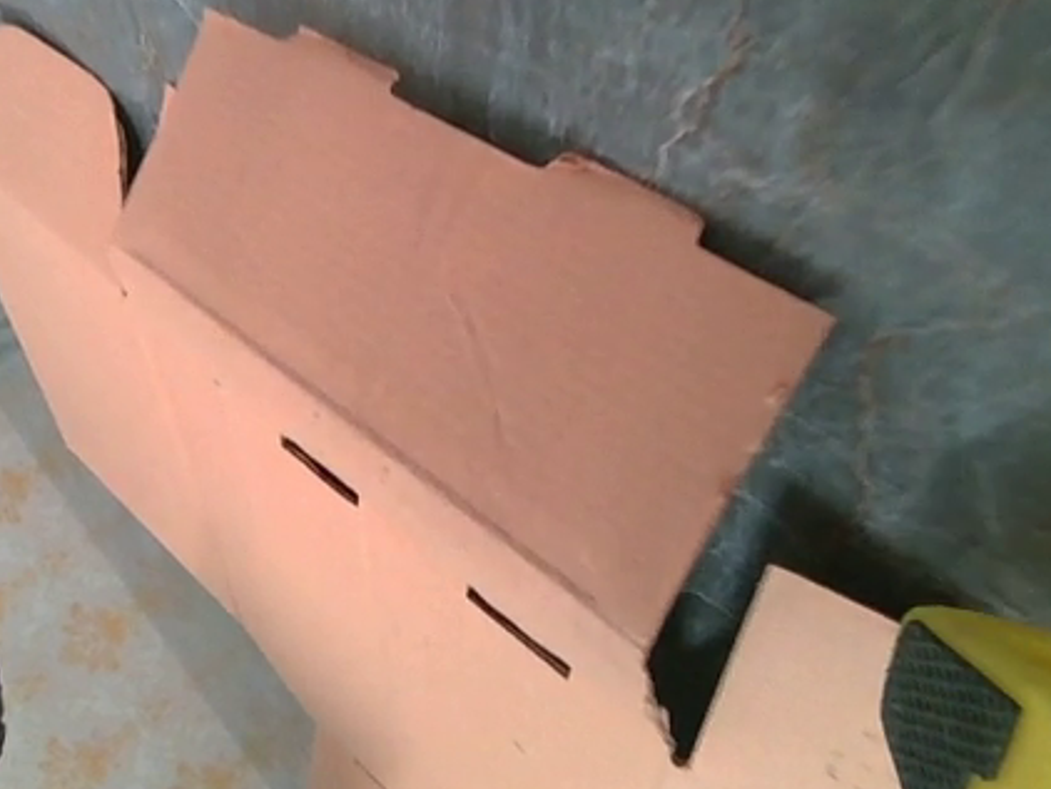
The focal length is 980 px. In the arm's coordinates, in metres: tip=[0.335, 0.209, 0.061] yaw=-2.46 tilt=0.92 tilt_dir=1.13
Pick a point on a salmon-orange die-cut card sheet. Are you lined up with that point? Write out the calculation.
Salmon-orange die-cut card sheet: at (427, 441)
Where the gripper would land if lowered straight down: (611, 508)
Error right in the picture ≈ -0.025 m
Error up in the picture ≈ -0.010 m, ignoring height (the point only appears above the landing spot because of the viewpoint)
Picture right, in the arm's axes = (cos(yaw), sin(yaw)) = (cos(-2.46), sin(-2.46)) = (-0.777, -0.630)
Picture up, in the arm's axes = (-sin(yaw), cos(yaw)) = (0.630, -0.777)
Move = error right × picture right + error up × picture up = -0.025 × (-0.777, -0.630) + (-0.010) × (0.630, -0.777) = (0.013, 0.024) m
Target = tip + move = (0.335, 0.209) + (0.013, 0.024) = (0.348, 0.233) m
Length of the move = √(0.013² + 0.024²) = 0.027 m
Lined up (within 0.02 m)? 0.027 ≥ 0.02, so no
